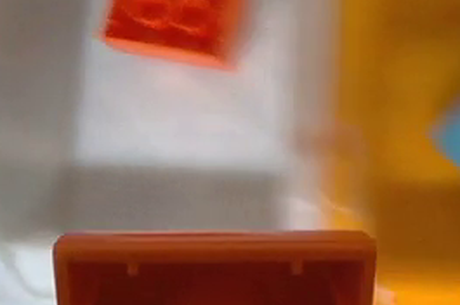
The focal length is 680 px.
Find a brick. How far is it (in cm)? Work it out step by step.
Location: (174, 12)
Edges: (108, 4), (242, 23)
Apparent size = sqrt((242 - 108)^2 + (23 - 4)^2) = 135 px
Physical size ≈ 5.0 cm
Distance from the camera = focal length * physical size / apparent size = 680 * 5.0 / 135 = 25.2 cm
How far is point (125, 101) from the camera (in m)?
0.27
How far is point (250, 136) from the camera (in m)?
0.26
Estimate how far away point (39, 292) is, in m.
0.23
